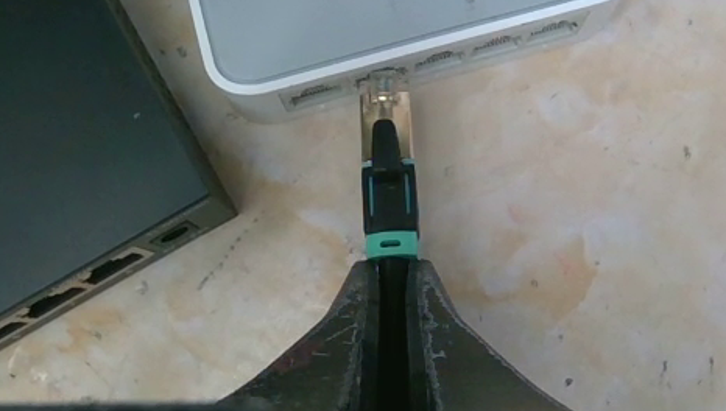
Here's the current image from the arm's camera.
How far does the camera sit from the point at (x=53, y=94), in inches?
Around 5.9 in
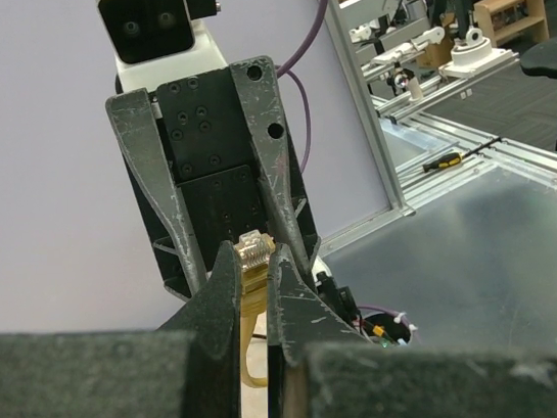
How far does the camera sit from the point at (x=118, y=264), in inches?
Around 33.8 in
